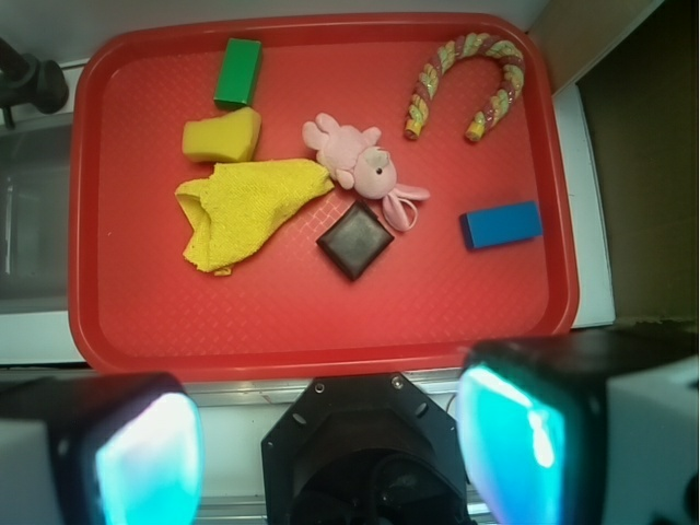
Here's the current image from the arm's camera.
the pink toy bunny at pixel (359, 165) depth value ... 10.3 inches
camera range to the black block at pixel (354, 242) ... 10.4 inches
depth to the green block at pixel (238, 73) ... 11.2 inches
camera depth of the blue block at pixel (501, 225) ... 11.1 inches
